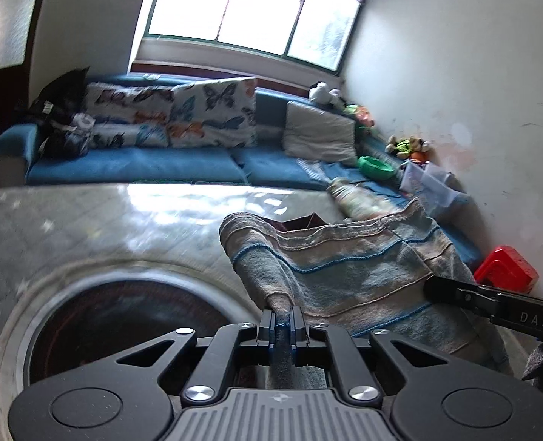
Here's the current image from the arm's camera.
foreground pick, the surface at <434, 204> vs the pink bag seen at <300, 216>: Pink bag not found
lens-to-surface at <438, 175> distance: 1.51 m
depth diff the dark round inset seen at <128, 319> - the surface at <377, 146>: -1.79 m
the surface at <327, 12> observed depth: 2.21 m
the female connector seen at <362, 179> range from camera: Not found
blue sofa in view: True
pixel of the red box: <507, 270>
